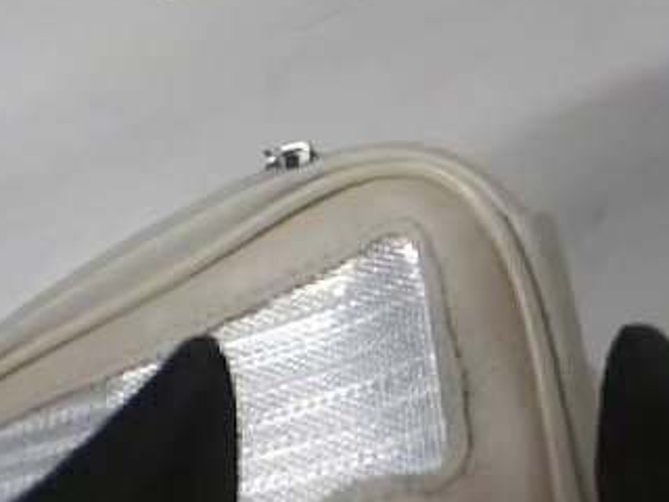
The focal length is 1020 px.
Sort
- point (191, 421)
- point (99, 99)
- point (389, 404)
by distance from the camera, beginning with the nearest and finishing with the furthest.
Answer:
point (191, 421) → point (389, 404) → point (99, 99)

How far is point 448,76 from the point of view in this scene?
1.119 ft

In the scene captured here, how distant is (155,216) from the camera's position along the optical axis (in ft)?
1.237

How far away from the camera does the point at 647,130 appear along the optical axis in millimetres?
294

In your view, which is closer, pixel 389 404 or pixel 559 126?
pixel 389 404

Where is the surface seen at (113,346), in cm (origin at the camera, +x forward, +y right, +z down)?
(18.1, -3.7, 1.6)

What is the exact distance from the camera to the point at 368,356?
15.0 centimetres

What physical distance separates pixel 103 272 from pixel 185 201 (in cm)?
17.7

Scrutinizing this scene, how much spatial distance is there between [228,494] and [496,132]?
0.724 ft

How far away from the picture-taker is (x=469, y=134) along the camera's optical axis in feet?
1.067

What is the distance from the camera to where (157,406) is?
0.101 metres

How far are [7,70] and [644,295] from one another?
312 mm

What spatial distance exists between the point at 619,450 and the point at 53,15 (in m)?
0.411

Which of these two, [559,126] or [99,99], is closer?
[559,126]

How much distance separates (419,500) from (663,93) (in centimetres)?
20.0

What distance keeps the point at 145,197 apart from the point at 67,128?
0.207ft

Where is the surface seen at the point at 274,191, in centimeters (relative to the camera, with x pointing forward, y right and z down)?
(17.7, -1.0, -1.0)

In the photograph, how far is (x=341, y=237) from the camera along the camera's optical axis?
0.531 feet

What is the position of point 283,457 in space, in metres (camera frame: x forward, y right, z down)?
(0.151, -0.007, 0.030)

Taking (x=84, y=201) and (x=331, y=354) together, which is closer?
(x=331, y=354)

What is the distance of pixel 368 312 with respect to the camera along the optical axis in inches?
6.04

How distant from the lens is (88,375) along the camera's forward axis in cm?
18.2

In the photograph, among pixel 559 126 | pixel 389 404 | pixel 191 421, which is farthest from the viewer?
pixel 559 126
